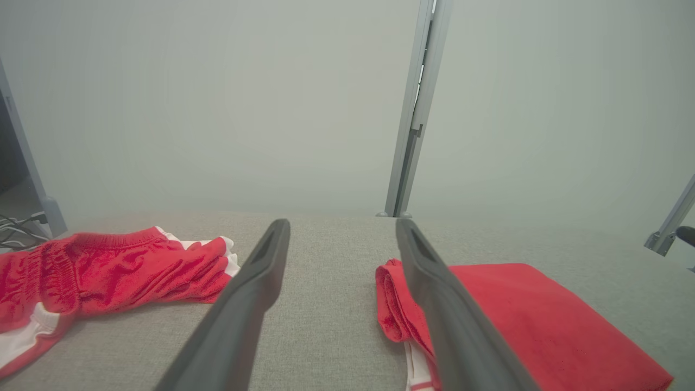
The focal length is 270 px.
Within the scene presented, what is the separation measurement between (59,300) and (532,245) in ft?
1.941

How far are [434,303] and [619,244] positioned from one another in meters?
0.642

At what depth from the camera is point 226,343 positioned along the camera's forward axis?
0.059m

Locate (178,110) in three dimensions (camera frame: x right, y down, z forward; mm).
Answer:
(-402, -235, 638)

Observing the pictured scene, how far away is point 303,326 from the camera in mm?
247

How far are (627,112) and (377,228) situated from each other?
0.841 m

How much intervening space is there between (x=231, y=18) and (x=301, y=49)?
15.9 centimetres

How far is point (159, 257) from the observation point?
0.857 ft

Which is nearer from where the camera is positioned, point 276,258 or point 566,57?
point 276,258

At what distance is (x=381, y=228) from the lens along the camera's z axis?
439 mm

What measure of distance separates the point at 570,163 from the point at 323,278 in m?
0.855

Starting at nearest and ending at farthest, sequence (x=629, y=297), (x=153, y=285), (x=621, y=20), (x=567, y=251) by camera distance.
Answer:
(x=153, y=285), (x=629, y=297), (x=567, y=251), (x=621, y=20)

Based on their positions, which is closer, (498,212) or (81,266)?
(81,266)

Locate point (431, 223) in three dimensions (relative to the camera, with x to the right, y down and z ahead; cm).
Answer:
(15.8, 2.9, 48.3)

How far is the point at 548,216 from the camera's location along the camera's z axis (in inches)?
33.12

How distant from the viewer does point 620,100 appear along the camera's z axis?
68.6cm

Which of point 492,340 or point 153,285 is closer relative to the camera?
point 492,340

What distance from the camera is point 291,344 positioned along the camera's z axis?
229mm

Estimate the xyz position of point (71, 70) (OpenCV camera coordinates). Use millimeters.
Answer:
(-623, -315, 578)

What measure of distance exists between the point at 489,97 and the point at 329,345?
2.332ft

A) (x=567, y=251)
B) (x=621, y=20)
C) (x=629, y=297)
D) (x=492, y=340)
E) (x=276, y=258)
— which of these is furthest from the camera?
(x=621, y=20)

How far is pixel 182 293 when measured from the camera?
0.252m

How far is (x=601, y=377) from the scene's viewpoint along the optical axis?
0.190 m
